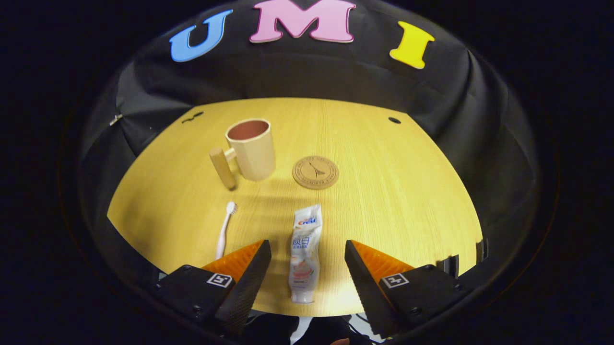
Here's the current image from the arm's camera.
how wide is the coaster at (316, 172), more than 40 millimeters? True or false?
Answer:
True.
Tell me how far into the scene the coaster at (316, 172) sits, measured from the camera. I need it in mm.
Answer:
289 millimeters.
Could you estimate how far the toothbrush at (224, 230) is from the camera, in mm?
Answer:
200 millimeters.
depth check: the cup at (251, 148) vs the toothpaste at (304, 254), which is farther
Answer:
The cup.
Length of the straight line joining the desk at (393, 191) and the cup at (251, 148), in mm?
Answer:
266 millimeters.
